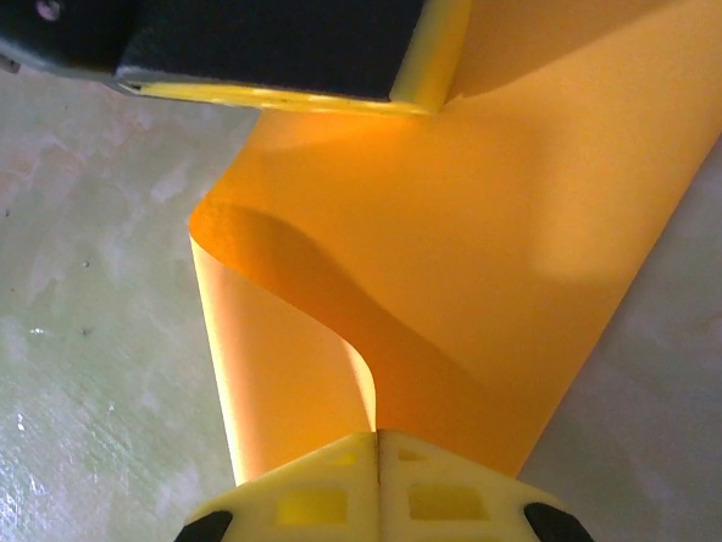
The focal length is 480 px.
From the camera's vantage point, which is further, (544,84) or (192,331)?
(192,331)

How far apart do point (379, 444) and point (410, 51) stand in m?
0.065

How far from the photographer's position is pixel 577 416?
0.095 meters

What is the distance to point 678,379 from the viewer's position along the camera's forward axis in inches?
3.52

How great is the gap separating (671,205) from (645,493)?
5.6 cm

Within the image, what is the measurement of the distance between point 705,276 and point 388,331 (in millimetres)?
64

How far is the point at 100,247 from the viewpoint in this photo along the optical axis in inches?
5.80

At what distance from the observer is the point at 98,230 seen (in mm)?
148

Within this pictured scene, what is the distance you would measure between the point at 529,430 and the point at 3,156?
0.626ft

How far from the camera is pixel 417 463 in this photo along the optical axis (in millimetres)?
77

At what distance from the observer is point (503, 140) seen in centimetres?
10.1

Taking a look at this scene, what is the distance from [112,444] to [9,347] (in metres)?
0.055

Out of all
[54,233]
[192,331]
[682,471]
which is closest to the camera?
[682,471]

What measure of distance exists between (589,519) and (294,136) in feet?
0.355

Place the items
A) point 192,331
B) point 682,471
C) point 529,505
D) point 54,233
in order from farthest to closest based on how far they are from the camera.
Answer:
point 54,233, point 192,331, point 682,471, point 529,505

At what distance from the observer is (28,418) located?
0.502ft

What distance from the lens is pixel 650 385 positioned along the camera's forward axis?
0.299 feet

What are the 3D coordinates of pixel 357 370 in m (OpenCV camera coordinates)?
(-0.001, 0.022, 0.107)

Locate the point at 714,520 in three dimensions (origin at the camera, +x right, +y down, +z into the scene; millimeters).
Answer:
(65, 46, 86)

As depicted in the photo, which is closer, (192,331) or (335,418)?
(335,418)

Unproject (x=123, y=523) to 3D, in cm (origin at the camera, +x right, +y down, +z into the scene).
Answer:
(-6.8, 7.2, 13.6)

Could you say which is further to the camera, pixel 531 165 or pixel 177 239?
pixel 177 239

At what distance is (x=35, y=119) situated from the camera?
16.3 cm
